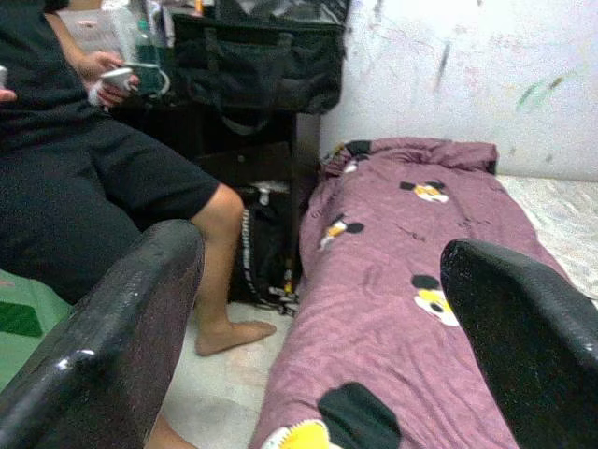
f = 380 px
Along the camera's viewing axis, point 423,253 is 0.831 m out.
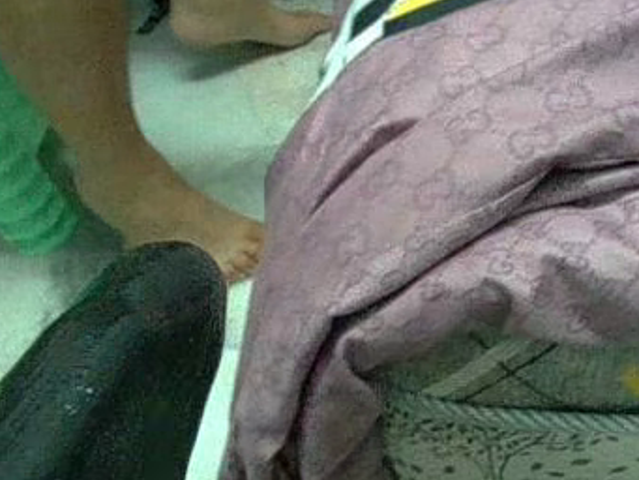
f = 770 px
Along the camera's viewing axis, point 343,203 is 0.283 m out.
